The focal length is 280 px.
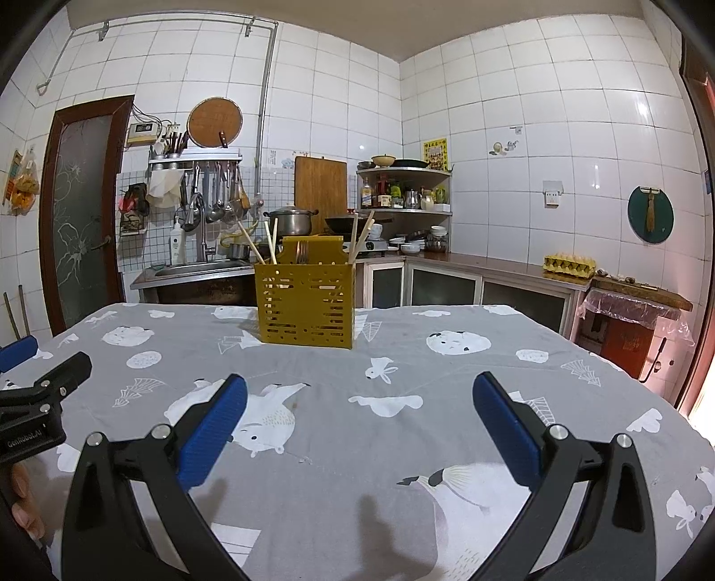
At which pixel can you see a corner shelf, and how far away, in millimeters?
[402, 188], 2102 millimeters

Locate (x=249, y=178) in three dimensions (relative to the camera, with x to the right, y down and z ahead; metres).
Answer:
(-0.699, -0.733, 1.556)

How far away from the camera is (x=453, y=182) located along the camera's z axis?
1942 mm

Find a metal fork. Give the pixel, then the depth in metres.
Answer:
[302,253], 0.461 metres

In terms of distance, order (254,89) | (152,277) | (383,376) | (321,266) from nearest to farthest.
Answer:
(383,376) → (321,266) → (152,277) → (254,89)

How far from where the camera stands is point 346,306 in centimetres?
40.4

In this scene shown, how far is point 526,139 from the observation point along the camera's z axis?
1.387m

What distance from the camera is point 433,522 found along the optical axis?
5.19 inches

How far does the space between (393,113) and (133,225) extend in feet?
7.429

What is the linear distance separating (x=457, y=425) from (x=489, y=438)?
36 mm

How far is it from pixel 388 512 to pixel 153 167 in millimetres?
1735

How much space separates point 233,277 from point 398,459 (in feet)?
3.856

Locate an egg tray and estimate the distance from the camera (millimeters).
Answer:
(569, 263), 1131 millimeters

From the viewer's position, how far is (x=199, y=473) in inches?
2.43

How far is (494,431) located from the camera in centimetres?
8.5

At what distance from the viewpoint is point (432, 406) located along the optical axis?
0.876 ft

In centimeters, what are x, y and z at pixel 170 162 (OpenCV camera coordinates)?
(-106.3, -74.2, 115.8)

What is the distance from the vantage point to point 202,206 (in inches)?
51.30

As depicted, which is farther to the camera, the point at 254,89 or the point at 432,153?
the point at 432,153

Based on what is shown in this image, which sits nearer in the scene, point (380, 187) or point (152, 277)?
point (152, 277)
